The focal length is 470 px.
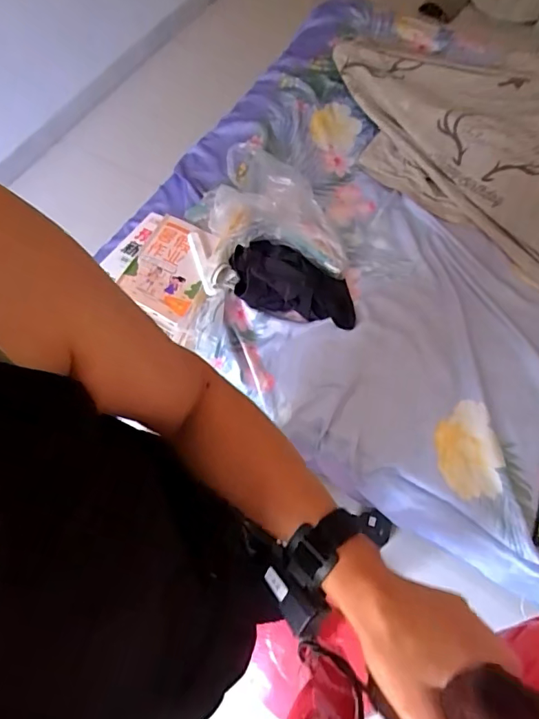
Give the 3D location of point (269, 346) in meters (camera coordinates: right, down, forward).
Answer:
(0.001, -0.034, 1.185)

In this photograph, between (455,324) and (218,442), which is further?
(455,324)

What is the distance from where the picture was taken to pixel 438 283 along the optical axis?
1229 millimetres

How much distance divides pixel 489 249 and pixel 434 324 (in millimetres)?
258

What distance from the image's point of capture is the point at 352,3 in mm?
1444

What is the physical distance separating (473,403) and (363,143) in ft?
2.678

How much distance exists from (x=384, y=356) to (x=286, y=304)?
28.9cm

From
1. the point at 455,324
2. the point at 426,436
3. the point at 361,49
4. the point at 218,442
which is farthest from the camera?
the point at 361,49

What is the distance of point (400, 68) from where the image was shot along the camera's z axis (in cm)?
134.8

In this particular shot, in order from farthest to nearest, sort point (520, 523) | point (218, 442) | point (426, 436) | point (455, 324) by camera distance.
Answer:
1. point (455, 324)
2. point (426, 436)
3. point (520, 523)
4. point (218, 442)

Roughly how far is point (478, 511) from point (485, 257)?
2.109ft

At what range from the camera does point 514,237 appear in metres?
1.209

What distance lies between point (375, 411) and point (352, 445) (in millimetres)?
106

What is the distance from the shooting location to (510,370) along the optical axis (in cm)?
109.5

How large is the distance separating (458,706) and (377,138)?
4.515ft

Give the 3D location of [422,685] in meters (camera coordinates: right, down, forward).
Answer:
(0.099, 0.210, 0.314)

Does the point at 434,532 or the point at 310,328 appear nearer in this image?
the point at 434,532

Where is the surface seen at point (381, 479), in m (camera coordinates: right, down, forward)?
(0.249, 0.264, 1.050)

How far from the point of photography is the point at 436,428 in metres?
1.070

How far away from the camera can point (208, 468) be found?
1.283 ft

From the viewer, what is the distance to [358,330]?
1.224 meters

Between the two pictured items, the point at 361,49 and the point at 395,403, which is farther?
the point at 361,49

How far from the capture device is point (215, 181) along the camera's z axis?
1.412 m
